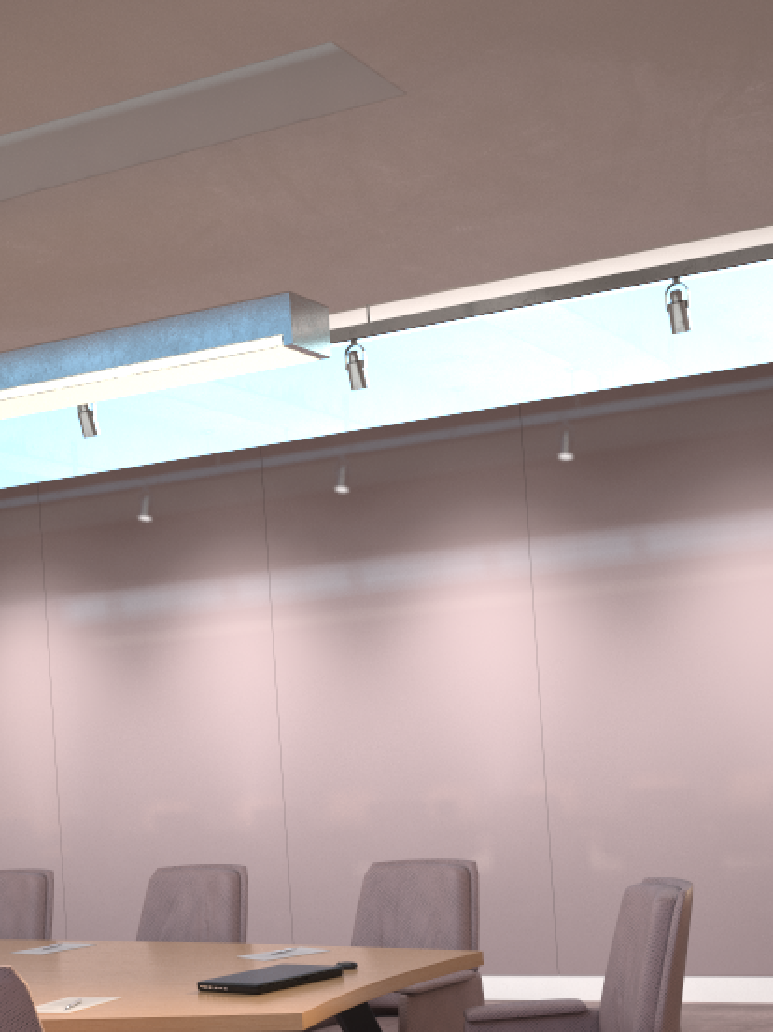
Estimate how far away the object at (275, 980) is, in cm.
434.6
